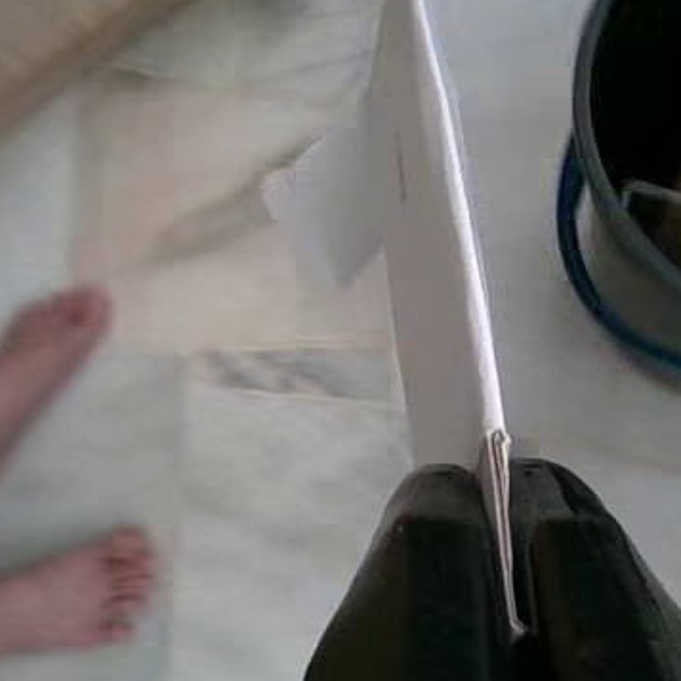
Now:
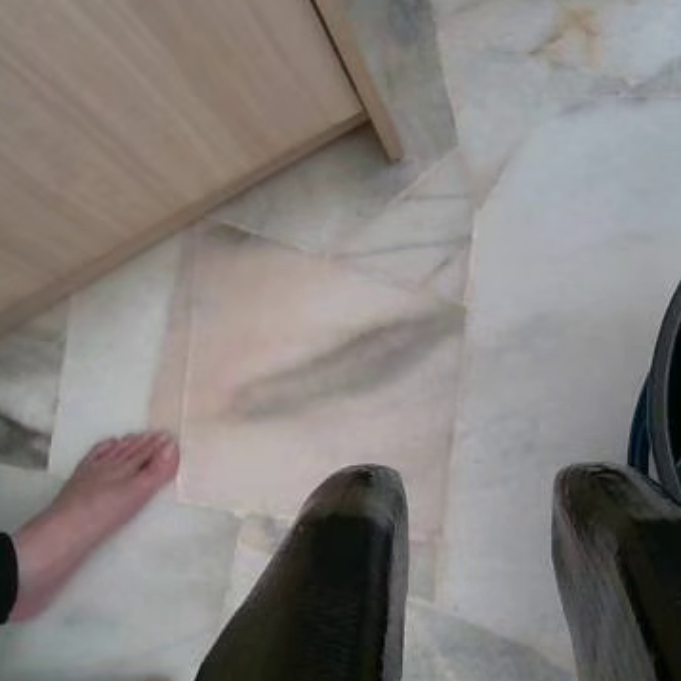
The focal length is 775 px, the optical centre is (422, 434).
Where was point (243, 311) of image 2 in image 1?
[155, 154]
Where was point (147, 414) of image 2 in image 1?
[69, 271]
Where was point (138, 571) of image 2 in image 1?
[86, 427]
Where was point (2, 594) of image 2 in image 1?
out of view
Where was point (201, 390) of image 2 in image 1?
[123, 239]
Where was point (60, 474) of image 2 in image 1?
out of view
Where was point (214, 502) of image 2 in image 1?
[155, 346]
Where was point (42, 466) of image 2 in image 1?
out of view
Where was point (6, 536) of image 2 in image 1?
out of view
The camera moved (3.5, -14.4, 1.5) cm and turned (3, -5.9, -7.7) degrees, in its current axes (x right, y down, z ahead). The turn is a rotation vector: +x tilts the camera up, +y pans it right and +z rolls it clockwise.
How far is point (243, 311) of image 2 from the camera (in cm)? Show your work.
Match in image 1: (155, 154)
Lens distortion: small
Without the rotation = (155, 154) rotated by (-3, 5.9, 7.7) degrees = (280, 179)
Disparity in y = 179 - 311 = -132 px
Pixels from centre = 179 - 434 = -255 px
Depth = (focal length * move down - pixels from centre * move ahead) / disparity = (775 * (-14.4) - (-255) * 1.5) / (-132) = (-11160 - (-382.5)) / (-132) = -10777.5 / (-132) = 81.6 cm
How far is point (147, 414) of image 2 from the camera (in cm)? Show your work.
Match in image 1: (69, 271)
Lens distortion: small
Without the rotation = (69, 271) rotated by (-3, 5.9, 7.7) degrees = (185, 280)
Disparity in y = 280 - 414 = -134 px
Pixels from centre = 280 - 434 = -154 px
Depth = (focal length * move down - pixels from centre * move ahead) / disparity = (775 * (-14.4) - (-154) * 1.5) / (-134) = (-11160 - (-231)) / (-134) = -10929 / (-134) = 81.6 cm
